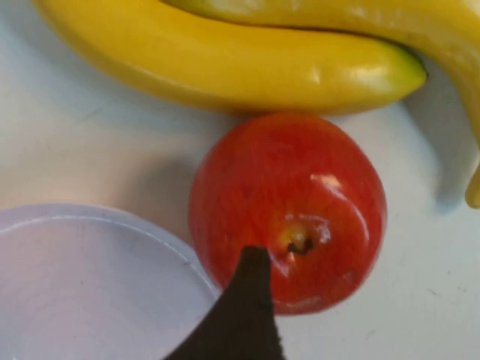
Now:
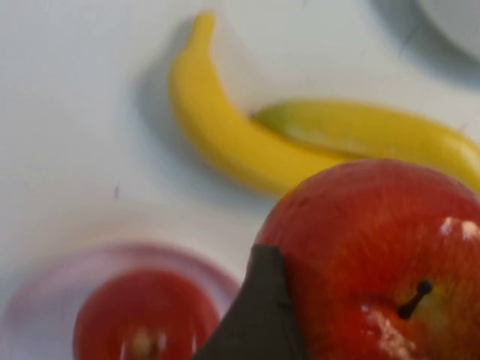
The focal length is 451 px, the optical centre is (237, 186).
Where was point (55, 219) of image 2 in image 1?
out of view
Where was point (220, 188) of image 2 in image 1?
[131, 92]
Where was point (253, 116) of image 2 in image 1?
out of view
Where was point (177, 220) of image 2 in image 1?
[82, 144]
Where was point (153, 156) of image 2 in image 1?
[27, 61]
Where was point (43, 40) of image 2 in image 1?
out of view
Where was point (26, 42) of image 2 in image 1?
out of view
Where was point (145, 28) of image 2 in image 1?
out of view
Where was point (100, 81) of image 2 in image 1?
out of view
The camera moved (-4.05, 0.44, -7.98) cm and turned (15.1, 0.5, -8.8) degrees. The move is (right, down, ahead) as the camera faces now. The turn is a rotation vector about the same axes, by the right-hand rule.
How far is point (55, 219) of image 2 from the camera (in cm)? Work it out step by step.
Match in image 1: out of view, so can't triangulate
Depth ≈ 30.7 cm
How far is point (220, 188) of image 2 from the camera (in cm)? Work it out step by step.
Match in image 1: (131, 92)
Lens distortion: small
Without the rotation = (131, 92) rotated by (-15.1, -0.5, 8.8) degrees = (136, 197)
Shift in x = 136 − 220 = -84 px
Pixels from centre = 136 − 237 = -101 px
Depth = (focal length × move right − pixels from centre × move ahead) ÷ shift = (451 × (-4.05) − (-101) × (-7.98)) ÷ (-84) = (-1826.55 − 805.98) ÷ (-84) = -2632.53 ÷ (-84) = 31.3 cm
